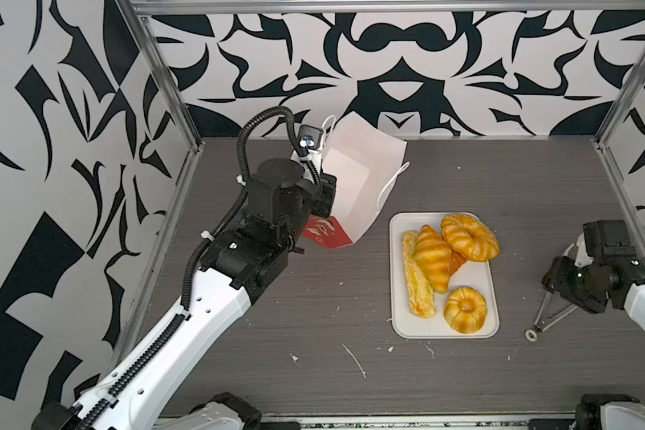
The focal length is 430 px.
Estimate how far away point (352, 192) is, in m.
0.999
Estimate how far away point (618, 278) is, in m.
0.599
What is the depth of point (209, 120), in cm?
121.7
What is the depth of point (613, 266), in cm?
61.6
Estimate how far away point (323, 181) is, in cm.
64.7
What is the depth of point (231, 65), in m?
1.095
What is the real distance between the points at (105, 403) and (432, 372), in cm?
58.9
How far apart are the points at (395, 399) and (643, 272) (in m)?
0.483
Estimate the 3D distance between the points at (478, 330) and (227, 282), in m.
0.567
